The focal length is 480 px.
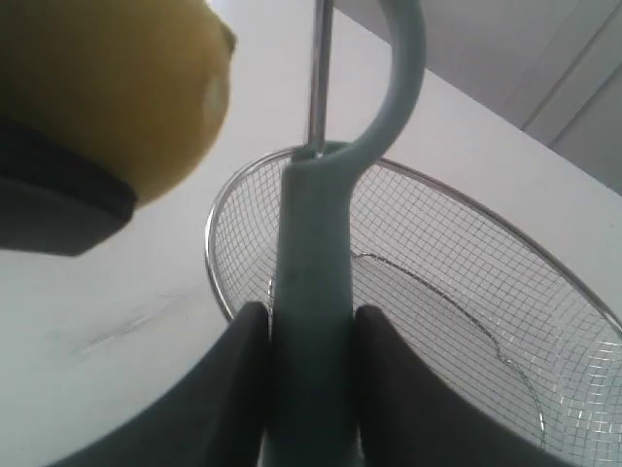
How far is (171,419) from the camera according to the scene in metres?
0.07

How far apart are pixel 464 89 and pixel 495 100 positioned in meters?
0.07

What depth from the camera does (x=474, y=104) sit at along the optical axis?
61.7 centimetres

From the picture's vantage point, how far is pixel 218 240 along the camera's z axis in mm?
304

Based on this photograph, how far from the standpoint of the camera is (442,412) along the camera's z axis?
73 mm

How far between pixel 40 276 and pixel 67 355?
0.192 feet

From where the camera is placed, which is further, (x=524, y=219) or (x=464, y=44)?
(x=464, y=44)

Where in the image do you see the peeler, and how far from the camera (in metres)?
[311,322], 0.103 metres

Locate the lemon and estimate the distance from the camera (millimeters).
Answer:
(108, 88), 90 millimeters

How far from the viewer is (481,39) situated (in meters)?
1.00

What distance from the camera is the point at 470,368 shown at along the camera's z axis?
0.36m

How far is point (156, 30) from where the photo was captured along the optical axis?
0.313ft

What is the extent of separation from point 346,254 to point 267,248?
0.26 metres

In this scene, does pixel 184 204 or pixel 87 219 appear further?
pixel 184 204

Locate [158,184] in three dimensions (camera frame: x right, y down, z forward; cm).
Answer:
(-3.4, -0.7, 10.8)

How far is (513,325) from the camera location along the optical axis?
1.247ft

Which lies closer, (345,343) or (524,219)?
(345,343)

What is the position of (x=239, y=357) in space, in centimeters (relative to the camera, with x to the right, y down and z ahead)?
(-1.3, 2.7, 9.0)
